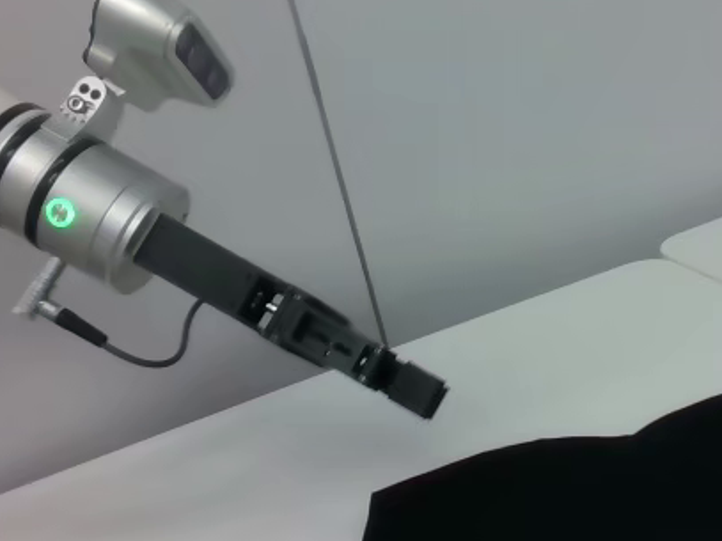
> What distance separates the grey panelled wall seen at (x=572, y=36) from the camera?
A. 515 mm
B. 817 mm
B.
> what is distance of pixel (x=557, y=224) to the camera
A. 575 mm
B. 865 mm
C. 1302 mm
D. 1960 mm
B.
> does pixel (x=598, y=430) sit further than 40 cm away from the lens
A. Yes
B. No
A.
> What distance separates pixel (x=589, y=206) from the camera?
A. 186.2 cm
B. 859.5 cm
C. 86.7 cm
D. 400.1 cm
C.
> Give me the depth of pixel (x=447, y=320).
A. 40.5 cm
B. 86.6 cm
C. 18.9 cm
B.
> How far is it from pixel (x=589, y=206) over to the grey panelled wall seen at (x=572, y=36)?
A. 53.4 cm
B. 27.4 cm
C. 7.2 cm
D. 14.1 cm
D.
